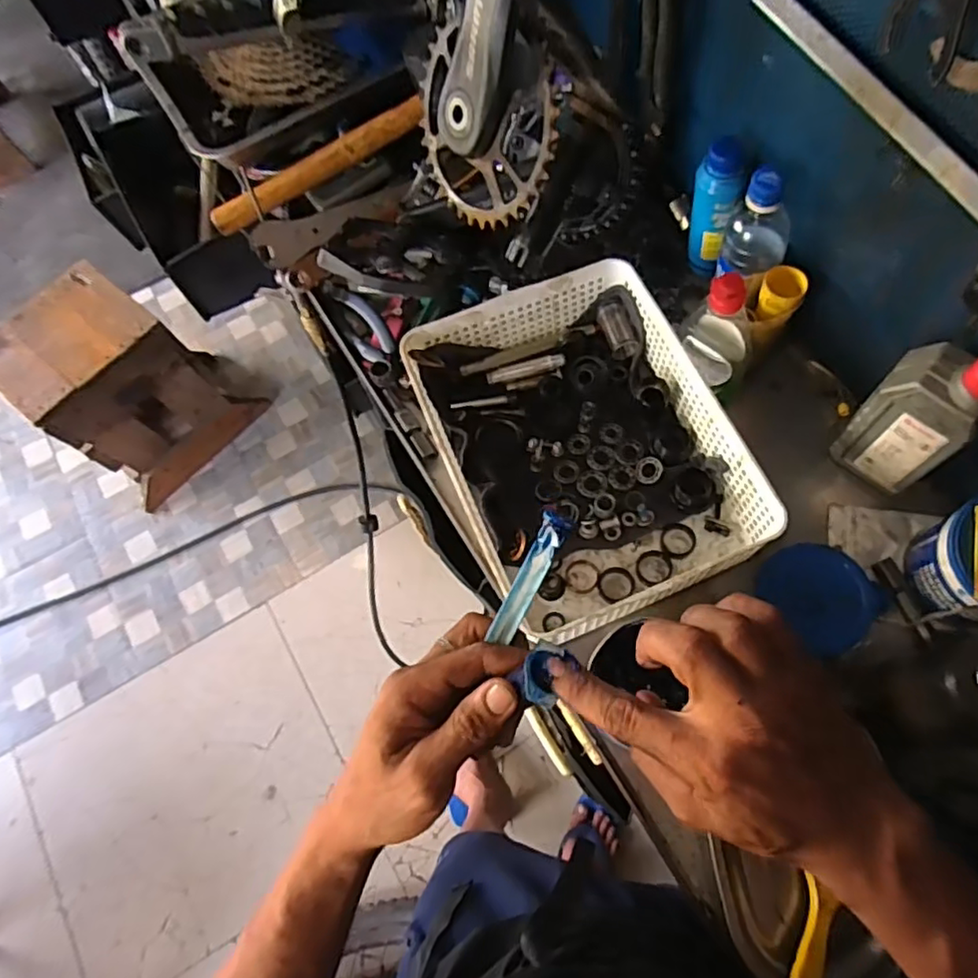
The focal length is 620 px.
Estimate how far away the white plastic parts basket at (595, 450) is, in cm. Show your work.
Opposite edges: (519, 288), (664, 599)
True size ≈ 33.0 cm
Apparent size = √((664 - 519)² + (599 - 288)²) = 343 px
Distance = focal length × true size / apparent size = 620 × 33.0 / 343 = 59.7 cm
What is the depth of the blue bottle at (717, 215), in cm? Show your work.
Opposite edges: (731, 138), (697, 273)
True size ≈ 14.3 cm
Apparent size = √((731 - 697)² + (273 - 138)²) = 139 px
Distance = focal length × true size / apparent size = 620 × 14.3 / 139 = 63.8 cm
